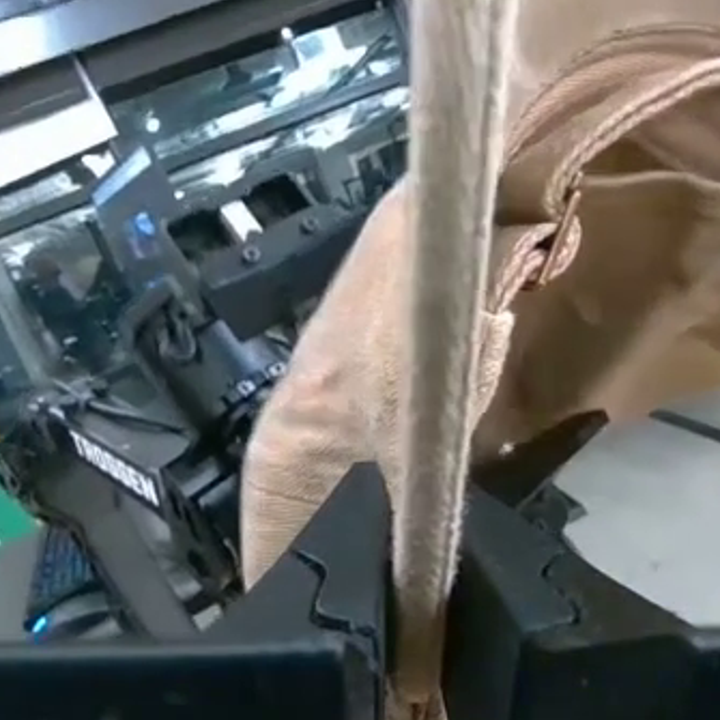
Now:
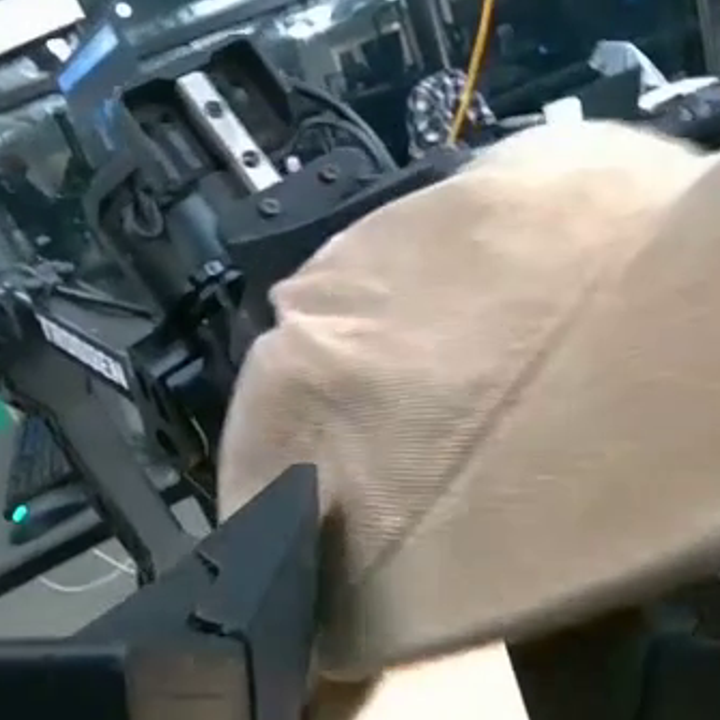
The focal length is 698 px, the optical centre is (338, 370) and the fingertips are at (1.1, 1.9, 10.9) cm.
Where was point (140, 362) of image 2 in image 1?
[172, 481]
